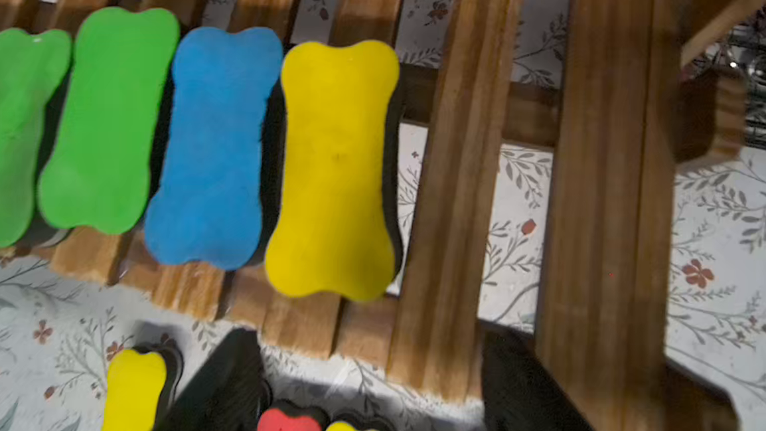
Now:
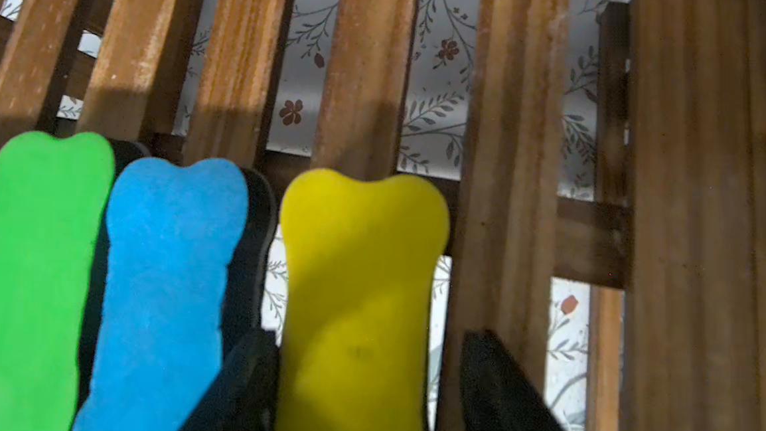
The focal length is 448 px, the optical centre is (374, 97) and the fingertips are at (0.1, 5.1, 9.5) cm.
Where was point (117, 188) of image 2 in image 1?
[181, 48]
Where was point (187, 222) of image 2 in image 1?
[236, 70]
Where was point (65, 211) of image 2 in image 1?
[138, 63]
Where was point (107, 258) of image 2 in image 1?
[172, 96]
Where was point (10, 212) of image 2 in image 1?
[94, 64]
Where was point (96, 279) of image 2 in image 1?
[164, 110]
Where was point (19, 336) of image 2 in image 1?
[102, 149]
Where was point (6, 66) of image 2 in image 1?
out of view
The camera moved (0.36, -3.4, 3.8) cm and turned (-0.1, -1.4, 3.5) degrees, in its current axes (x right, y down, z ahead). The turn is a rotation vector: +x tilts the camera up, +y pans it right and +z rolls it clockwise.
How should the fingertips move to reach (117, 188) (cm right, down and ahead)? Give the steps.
Same point in image 1: (181, 48)
Lens distortion: small
Without the rotation = (181, 48) rotated by (0.1, 1.4, -3.5) degrees = (191, 59)
Parallax in y = 59 - 188 = -129 px
Pixels from centre = 59 - 97 = -38 px
Depth = (focal length * move down - pixels from centre * move ahead) / parallax = (448 * (-3.4) - (-38) * 3.8) / (-129) = (-1523.2 - (-144.4)) / (-129) = -1378.8 / (-129) = 10.7 cm
Right of the camera ≈ -6.1 cm
Down from the camera ≈ 2.0 cm
From the fingertips = (right, down, depth) - fingertips = (-6.1, 2.0, 10.7) - (0.1, 5.1, 9.5) = (-6.2, -3.1, 1.2) cm
Between the fingers? no
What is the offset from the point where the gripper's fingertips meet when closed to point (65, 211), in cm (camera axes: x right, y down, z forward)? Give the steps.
Same point in image 1: (138, 63)
Lens distortion: small, but non-square pixels can throw off triangulation
Depth ≈ 11.7 cm
Right of the camera ≈ -8.1 cm
Down from the camera ≈ 2.8 cm
From the fingertips = (right, down, depth) - fingertips = (-8.1, 2.8, 11.7) - (0.1, 5.1, 9.5) = (-8.2, -2.3, 2.2) cm
Between the fingers? no
